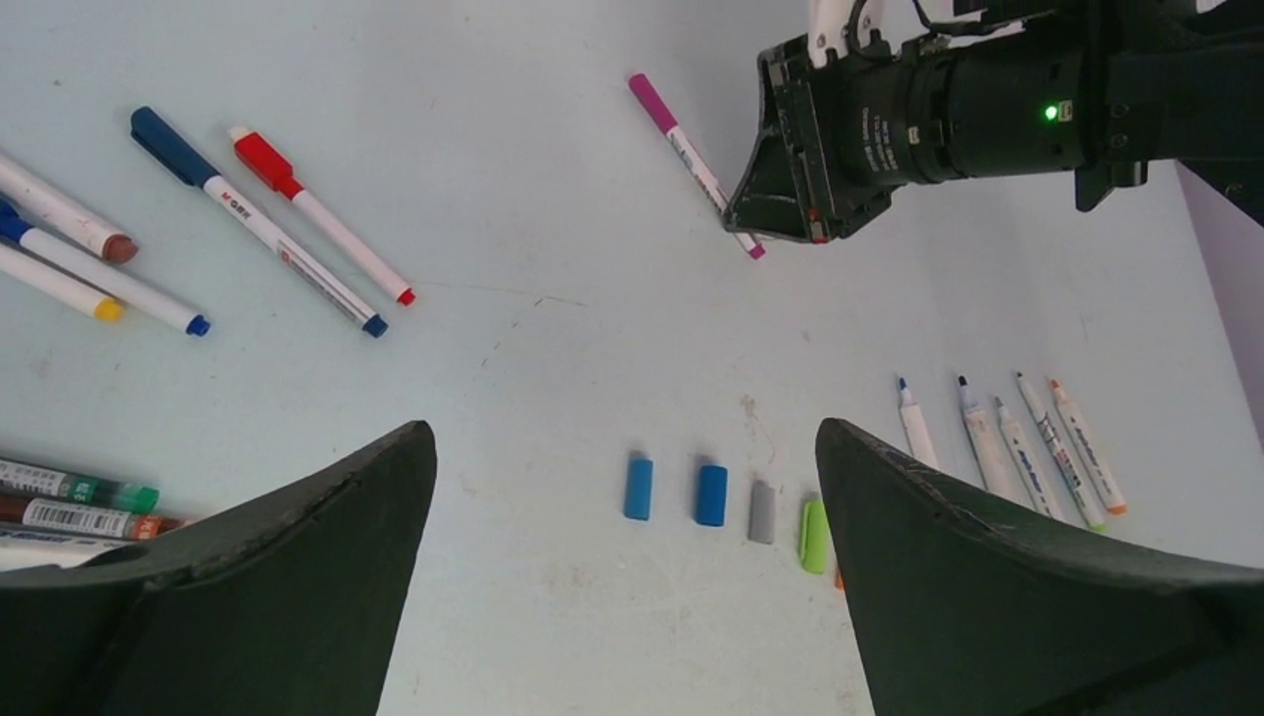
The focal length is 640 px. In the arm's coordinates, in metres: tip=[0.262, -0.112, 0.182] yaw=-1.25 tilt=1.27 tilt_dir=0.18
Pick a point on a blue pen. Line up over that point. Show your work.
Blue pen: pixel (155, 134)
Going straight down, the gripper lands at: (474, 516)
Offset right in the picture ~ -0.155 m
Offset up in the picture ~ 0.156 m
Picture right, in the arm's axes = (cos(yaw), sin(yaw)) = (cos(-1.25), sin(-1.25)) = (0.315, -0.949)
Picture up, in the arm's axes = (-sin(yaw), cos(yaw)) = (0.949, 0.315)
Move = offset right * picture right + offset up * picture up = -0.155 * (0.315, -0.949) + 0.156 * (0.949, 0.315) = (0.099, 0.196) m
Target = tip + move = (0.262, -0.112) + (0.099, 0.196) = (0.361, 0.084) m
Distance to move = sqrt(0.099**2 + 0.196**2) = 0.220 m
Lined up before moving (within 0.02 m)? 0.220 >= 0.02, so no
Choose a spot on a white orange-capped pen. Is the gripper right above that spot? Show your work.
White orange-capped pen: pixel (261, 157)
Going straight down, the gripper lands at: (474, 516)
Offset right in the picture ~ -0.114 m
Offset up in the picture ~ 0.156 m
Picture right, in the arm's axes = (cos(yaw), sin(yaw)) = (cos(-1.25), sin(-1.25)) = (0.315, -0.949)
Picture up, in the arm's axes = (-sin(yaw), cos(yaw)) = (0.949, 0.315)
Move = offset right * picture right + offset up * picture up = -0.114 * (0.315, -0.949) + 0.156 * (0.949, 0.315) = (0.112, 0.157) m
Target = tip + move = (0.262, -0.112) + (0.112, 0.157) = (0.374, 0.045) m
Distance to move = sqrt(0.112**2 + 0.157**2) = 0.193 m
Lined up (within 0.02 m)? 0.193 >= 0.02, so no
